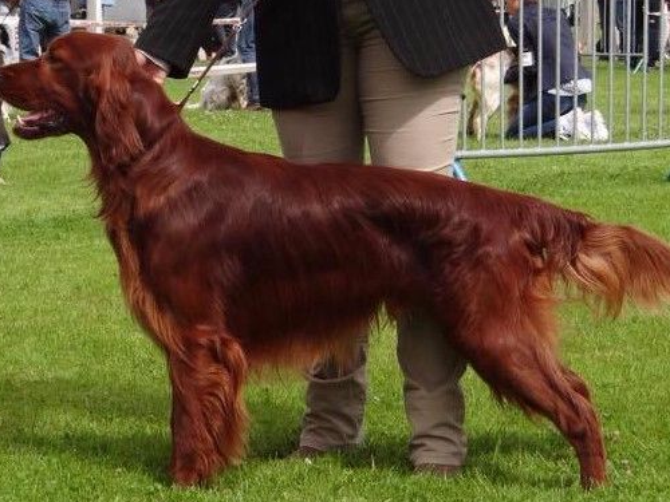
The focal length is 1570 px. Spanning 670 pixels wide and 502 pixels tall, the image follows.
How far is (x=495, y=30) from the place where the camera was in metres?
4.60

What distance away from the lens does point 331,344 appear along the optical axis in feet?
14.6

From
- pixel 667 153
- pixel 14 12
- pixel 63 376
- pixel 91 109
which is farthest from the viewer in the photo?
pixel 14 12

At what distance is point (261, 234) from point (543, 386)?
0.87m

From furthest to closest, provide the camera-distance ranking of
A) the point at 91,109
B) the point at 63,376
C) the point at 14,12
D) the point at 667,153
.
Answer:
1. the point at 14,12
2. the point at 667,153
3. the point at 63,376
4. the point at 91,109

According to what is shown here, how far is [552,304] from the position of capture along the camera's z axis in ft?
14.2

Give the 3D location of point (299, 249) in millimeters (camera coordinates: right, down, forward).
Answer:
(-97, -4, 4282)

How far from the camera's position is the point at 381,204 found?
4224mm

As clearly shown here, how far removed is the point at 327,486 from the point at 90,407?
1.36m

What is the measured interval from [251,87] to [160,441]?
479 inches

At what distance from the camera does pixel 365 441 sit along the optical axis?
5005 mm

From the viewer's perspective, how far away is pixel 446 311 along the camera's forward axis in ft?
14.0

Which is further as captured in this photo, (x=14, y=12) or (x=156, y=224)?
(x=14, y=12)

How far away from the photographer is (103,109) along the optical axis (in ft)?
13.7

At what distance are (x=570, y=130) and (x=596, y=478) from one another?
337 inches

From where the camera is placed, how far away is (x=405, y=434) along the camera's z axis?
5.10m

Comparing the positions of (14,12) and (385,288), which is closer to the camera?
(385,288)

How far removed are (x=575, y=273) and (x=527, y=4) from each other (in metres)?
8.82

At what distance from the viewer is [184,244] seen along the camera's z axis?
4.24 meters

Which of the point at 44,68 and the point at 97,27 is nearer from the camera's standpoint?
the point at 44,68

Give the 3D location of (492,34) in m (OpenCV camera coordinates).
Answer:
(0.46, -0.63, 4.58)

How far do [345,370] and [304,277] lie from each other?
2.02ft

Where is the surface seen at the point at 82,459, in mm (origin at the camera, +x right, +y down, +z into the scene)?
(-772, 639, 4801)
